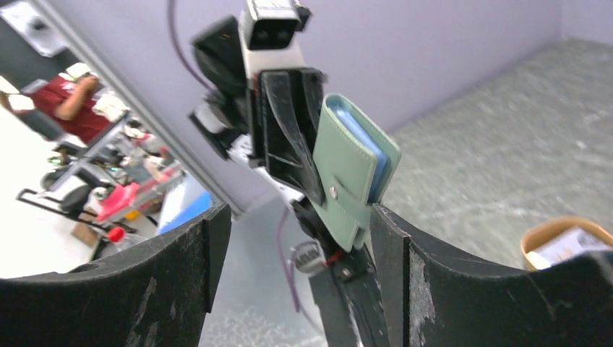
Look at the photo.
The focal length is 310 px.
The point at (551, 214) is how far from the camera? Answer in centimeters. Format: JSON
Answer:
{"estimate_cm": 49.9}
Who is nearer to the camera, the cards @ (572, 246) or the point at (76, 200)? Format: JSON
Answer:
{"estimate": "cards @ (572, 246)"}
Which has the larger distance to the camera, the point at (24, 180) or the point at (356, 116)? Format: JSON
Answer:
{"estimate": "point at (24, 180)"}
